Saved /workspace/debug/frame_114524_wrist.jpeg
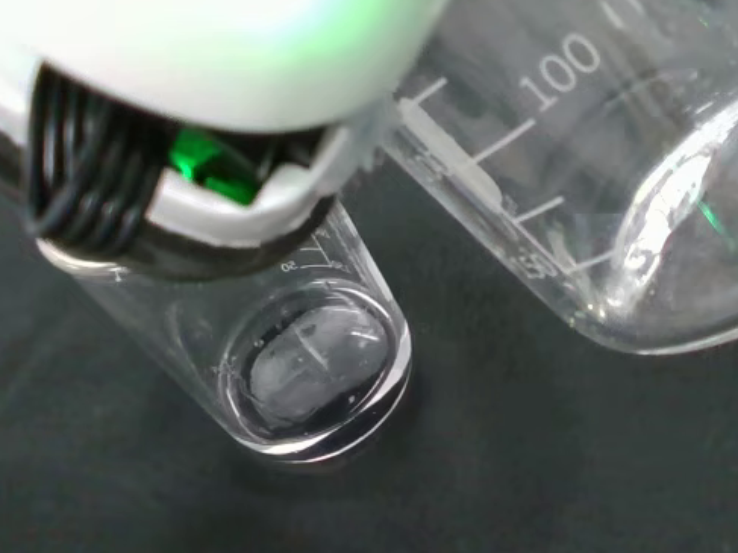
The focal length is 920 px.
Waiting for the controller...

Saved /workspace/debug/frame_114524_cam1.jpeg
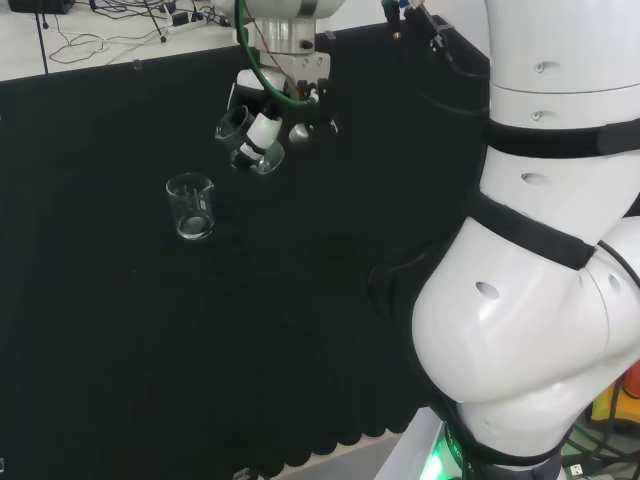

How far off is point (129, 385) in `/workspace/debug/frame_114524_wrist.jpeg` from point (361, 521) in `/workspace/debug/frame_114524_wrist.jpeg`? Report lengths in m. 0.104
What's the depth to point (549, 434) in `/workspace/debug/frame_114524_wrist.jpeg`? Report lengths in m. 0.253
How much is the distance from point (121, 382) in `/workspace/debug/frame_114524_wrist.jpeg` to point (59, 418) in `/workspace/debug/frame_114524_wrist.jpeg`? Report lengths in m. 0.024
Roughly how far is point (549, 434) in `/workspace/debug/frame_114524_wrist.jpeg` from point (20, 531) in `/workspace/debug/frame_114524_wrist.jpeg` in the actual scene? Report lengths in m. 0.167
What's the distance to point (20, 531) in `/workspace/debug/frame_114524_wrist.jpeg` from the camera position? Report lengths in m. 0.293
